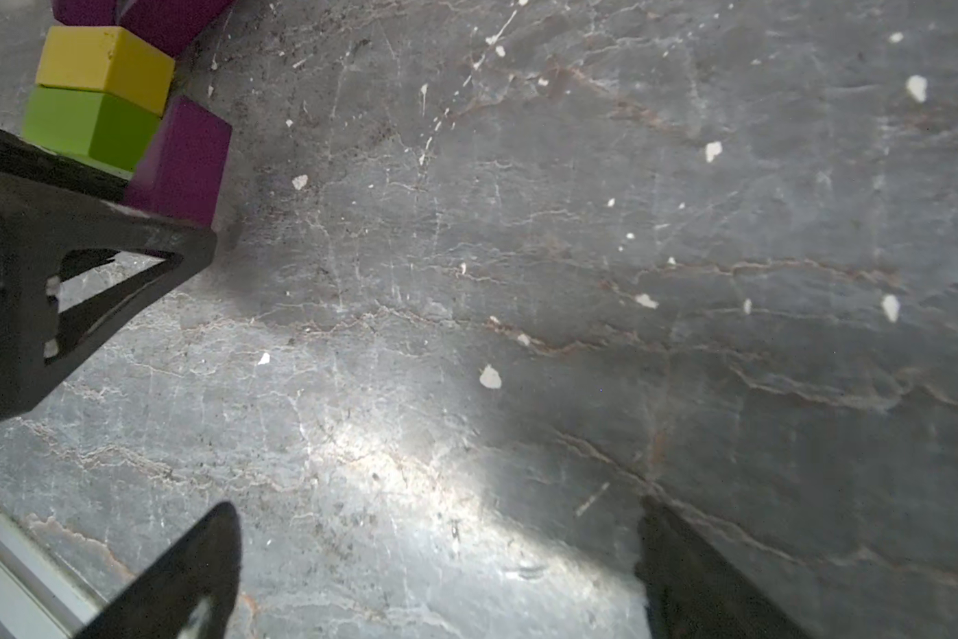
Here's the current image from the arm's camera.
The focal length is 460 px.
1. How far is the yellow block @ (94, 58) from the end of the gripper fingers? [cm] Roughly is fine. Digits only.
25
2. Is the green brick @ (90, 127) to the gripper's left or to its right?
left
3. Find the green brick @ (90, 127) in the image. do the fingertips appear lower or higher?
lower
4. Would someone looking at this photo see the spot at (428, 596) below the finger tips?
yes
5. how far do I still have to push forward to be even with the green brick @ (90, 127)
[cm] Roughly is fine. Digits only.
15
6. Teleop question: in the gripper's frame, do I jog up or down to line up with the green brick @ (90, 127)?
up
